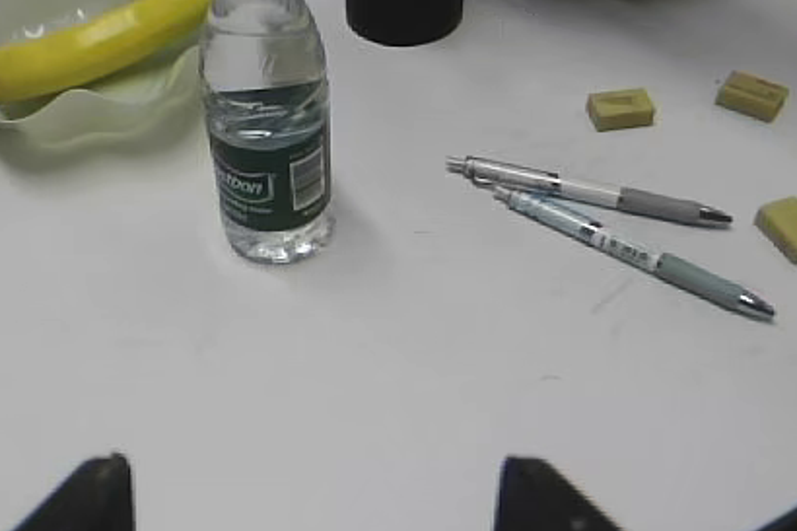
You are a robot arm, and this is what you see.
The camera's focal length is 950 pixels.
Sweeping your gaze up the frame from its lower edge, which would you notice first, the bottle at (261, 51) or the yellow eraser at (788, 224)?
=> The yellow eraser.
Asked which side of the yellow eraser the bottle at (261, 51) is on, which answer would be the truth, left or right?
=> Left.
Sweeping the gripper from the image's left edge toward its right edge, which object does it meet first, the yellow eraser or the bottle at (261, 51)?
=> The bottle.
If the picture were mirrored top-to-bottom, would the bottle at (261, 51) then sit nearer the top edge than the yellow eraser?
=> No.
